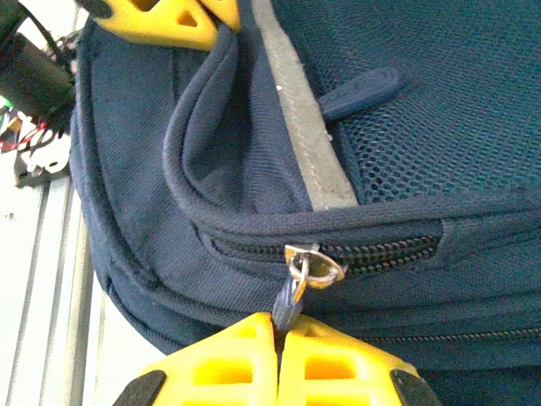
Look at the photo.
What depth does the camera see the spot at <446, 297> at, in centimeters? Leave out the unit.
8.6
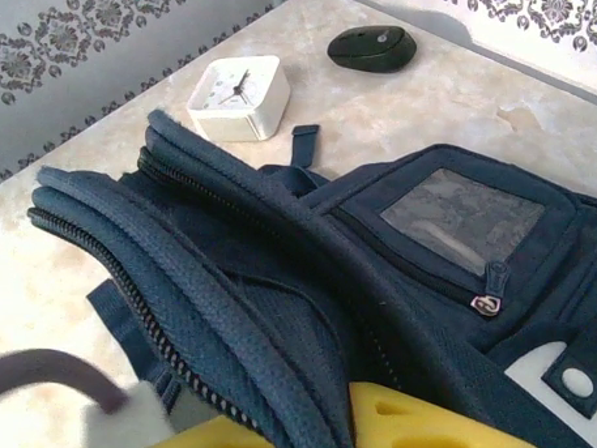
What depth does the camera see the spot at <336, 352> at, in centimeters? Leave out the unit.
8.8
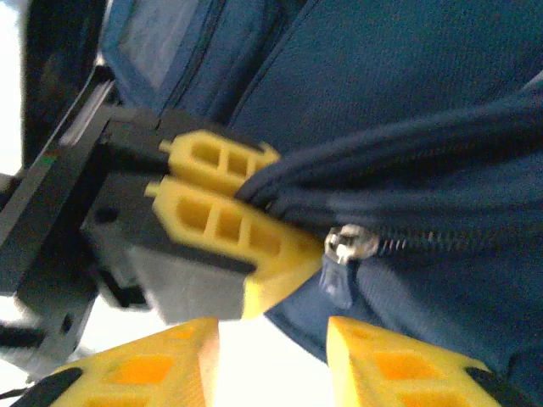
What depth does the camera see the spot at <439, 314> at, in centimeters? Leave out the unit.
11.2
